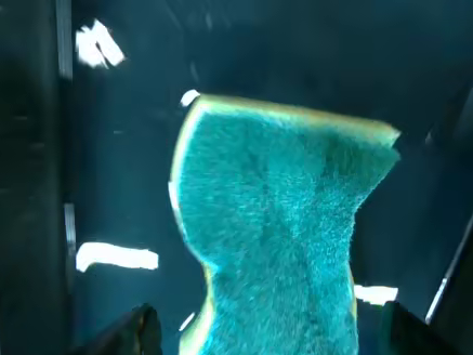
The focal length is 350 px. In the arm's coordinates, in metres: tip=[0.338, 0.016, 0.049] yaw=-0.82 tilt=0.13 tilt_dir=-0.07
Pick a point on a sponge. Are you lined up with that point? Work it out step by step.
Sponge: pixel (275, 238)
Going straight down, the gripper lands at: (260, 266)
Error right in the image ≈ 0.005 m
Error up in the image ≈ 0.010 m
Image right, in the arm's axes = (cos(yaw), sin(yaw)) = (cos(-0.82), sin(-0.82)) = (0.682, -0.731)
Image up, in the arm's axes = (-sin(yaw), cos(yaw)) = (0.731, 0.682)
Move = error right × image right + error up × image up = 0.005 × (0.682, -0.731) + 0.010 × (0.731, 0.682) = (0.011, 0.003) m
New position = tip + move = (0.338, 0.016) + (0.011, 0.003) = (0.349, 0.019) m
Length of the move = √(0.011² + 0.003²) = 0.011 m
Lined up (within 0.02 m)? 0.011 < 0.02, so yes
